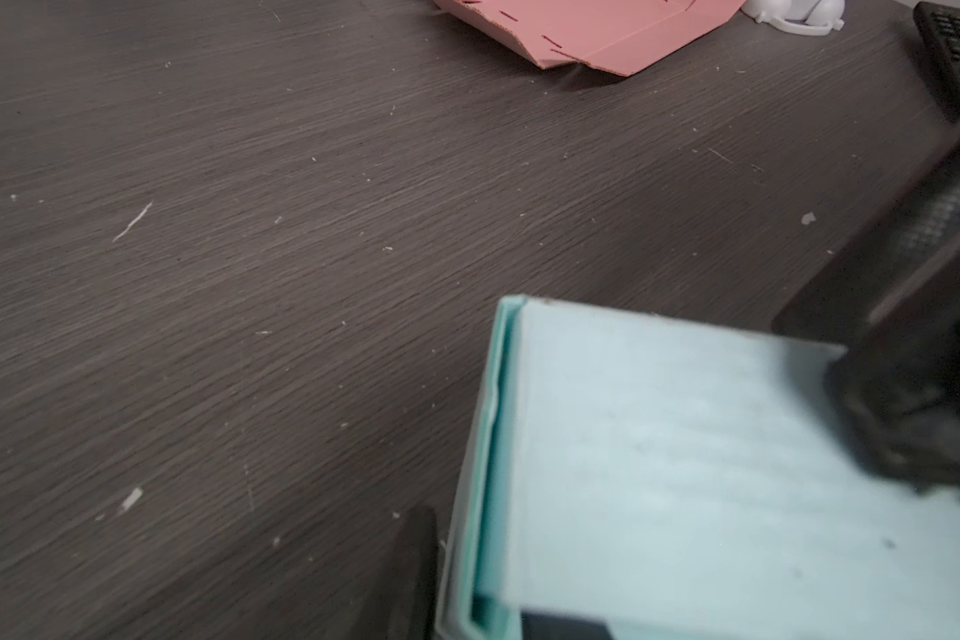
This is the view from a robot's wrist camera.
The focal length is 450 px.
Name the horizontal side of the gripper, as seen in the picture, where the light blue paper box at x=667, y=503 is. Right
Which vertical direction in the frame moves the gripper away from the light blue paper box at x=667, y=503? Down
